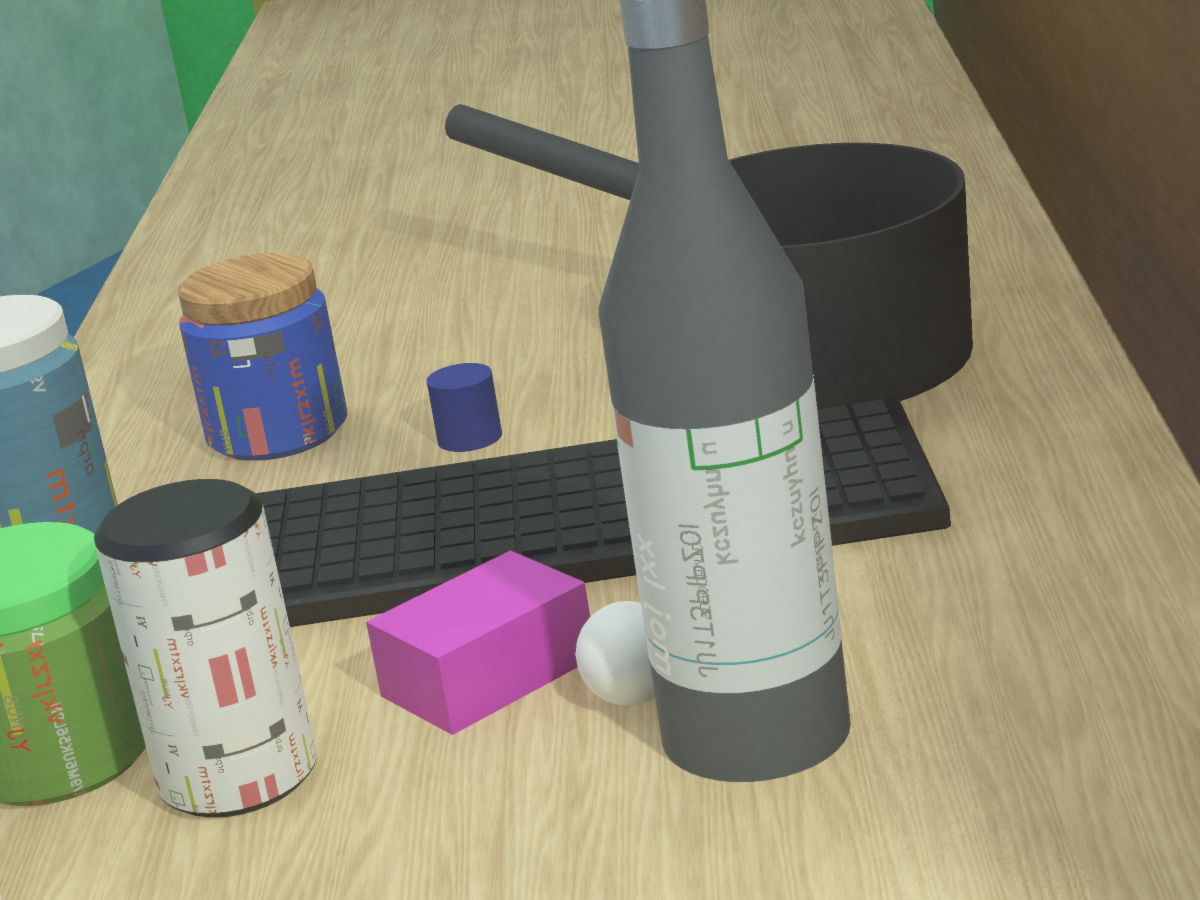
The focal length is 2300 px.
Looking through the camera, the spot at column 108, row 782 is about 0.95 m away.
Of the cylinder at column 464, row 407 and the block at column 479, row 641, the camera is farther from the cylinder.
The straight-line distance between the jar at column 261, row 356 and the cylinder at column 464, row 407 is 0.11 m.
